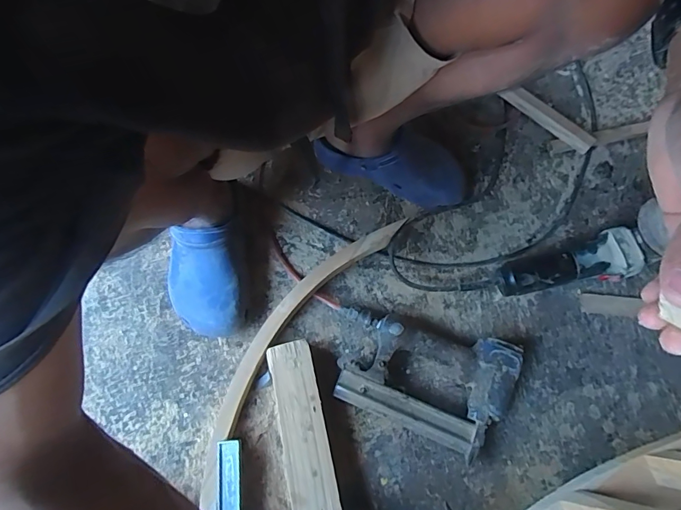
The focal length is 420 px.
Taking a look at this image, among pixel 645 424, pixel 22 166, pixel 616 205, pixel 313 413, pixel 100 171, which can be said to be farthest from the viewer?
pixel 616 205

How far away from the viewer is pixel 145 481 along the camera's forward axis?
0.298 metres

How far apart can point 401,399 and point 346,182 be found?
0.357 metres

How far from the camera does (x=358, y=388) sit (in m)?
0.574

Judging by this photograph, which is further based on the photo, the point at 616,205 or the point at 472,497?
the point at 616,205

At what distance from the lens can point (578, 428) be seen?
592 millimetres

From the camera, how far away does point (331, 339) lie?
24.48 inches

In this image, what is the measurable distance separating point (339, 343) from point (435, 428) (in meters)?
0.173

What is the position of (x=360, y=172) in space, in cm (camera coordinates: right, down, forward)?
(3.3, -13.4, 68.5)

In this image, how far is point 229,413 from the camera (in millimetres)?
555

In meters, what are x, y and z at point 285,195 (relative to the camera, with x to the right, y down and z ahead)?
(-0.091, -0.099, 0.699)

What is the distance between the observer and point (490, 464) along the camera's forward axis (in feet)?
1.878

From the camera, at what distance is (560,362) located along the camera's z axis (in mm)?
625

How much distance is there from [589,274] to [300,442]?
474 millimetres

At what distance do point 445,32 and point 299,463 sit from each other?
0.501 meters

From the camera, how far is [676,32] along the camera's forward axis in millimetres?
226

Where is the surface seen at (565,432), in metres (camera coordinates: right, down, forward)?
(0.314, 0.248, 0.590)

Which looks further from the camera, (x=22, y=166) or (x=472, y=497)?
(x=472, y=497)

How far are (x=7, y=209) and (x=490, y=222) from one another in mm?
666

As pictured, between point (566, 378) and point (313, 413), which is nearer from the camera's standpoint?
point (313, 413)

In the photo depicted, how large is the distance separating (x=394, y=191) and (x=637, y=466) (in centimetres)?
46.8

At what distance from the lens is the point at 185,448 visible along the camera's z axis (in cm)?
55.3

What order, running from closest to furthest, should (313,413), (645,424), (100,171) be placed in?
1. (100,171)
2. (313,413)
3. (645,424)
